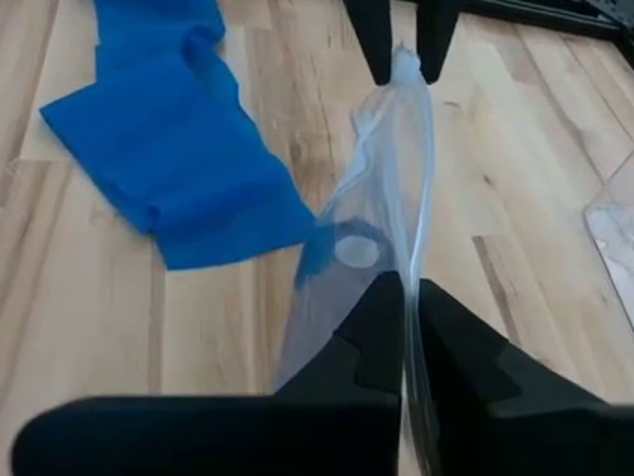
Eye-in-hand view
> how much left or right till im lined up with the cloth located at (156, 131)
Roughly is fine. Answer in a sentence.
The lateral shift required before the jaws line up with the cloth is 152 millimeters left.
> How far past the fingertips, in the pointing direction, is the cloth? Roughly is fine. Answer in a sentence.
Counting only the direction the gripper points, the cloth is ahead of the jaw tips by 234 millimeters.
